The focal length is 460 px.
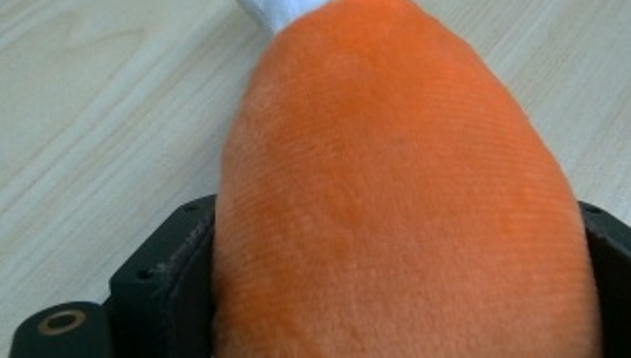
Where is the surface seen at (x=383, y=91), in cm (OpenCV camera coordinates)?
(1.0, -1.3, 6.7)

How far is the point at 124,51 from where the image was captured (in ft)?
0.477

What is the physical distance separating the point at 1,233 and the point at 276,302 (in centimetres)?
10.0

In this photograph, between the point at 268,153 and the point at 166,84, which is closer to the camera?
the point at 268,153

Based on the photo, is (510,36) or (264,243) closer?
(264,243)

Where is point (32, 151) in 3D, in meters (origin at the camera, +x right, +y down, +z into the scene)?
(-0.079, -0.008, 0.133)

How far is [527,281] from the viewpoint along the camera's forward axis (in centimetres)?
5.8

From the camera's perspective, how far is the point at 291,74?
0.074 meters

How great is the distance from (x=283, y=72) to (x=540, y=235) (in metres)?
0.047

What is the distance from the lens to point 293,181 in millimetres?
65

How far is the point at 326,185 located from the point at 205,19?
10.8 cm

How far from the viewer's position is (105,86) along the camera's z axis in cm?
14.1

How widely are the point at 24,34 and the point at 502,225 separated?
0.505 ft

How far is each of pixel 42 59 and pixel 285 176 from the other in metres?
0.116

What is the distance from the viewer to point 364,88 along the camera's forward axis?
67 mm

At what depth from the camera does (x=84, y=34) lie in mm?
148

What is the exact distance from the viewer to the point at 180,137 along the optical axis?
0.134m

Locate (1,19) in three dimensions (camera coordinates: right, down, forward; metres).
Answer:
(-0.098, -0.050, 0.150)

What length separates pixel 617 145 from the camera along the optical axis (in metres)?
0.133

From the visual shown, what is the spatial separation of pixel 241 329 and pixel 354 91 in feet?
0.126

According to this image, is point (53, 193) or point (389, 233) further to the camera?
point (53, 193)
